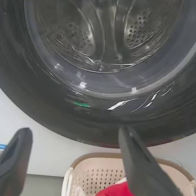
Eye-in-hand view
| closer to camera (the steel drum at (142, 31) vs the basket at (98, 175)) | the steel drum |
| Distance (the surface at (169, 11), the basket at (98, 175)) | 41 centimetres |
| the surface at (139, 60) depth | 47 centimetres |
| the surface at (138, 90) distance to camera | 47 centimetres |
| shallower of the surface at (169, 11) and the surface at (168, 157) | the surface at (169, 11) |
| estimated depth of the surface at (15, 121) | 50 centimetres |
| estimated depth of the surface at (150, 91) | 47 centimetres |
